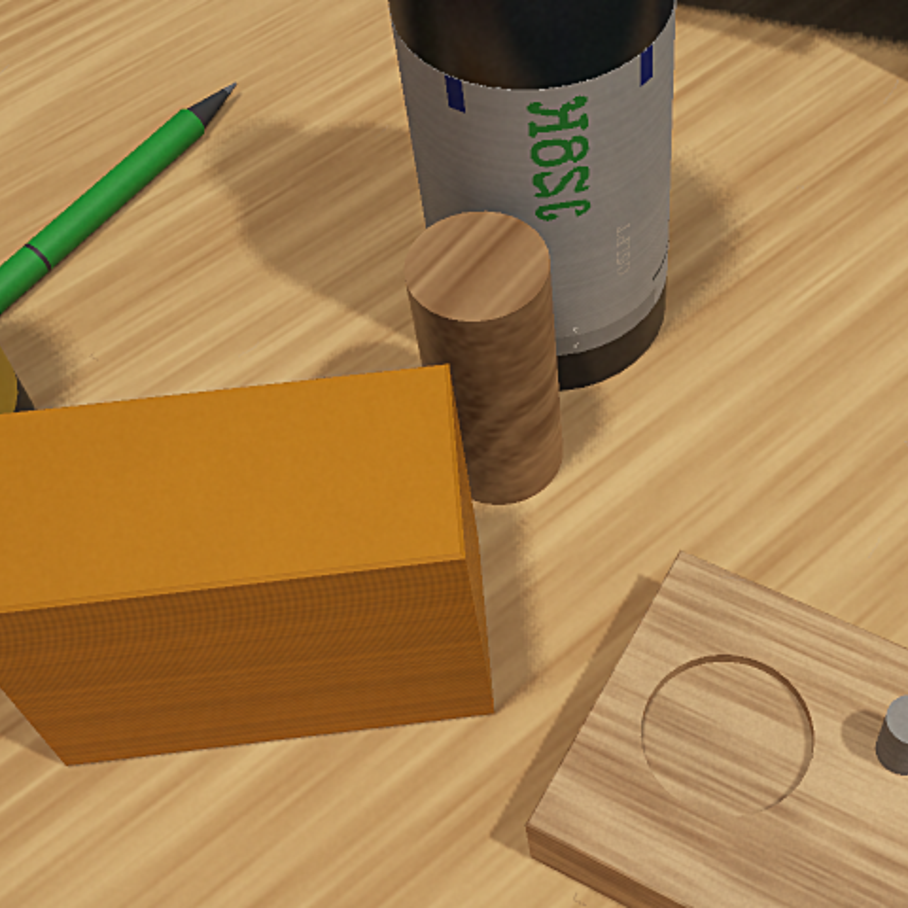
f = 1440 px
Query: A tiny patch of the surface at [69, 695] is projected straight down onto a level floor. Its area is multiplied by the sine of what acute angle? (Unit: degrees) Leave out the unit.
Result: 0
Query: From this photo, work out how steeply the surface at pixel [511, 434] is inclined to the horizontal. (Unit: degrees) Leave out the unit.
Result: 90
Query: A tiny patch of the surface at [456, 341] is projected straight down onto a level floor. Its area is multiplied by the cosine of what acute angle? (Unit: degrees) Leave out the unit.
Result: 90
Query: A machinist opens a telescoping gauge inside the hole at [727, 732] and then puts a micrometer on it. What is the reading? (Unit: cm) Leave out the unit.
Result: 4
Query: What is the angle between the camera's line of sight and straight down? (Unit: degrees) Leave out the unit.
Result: 35
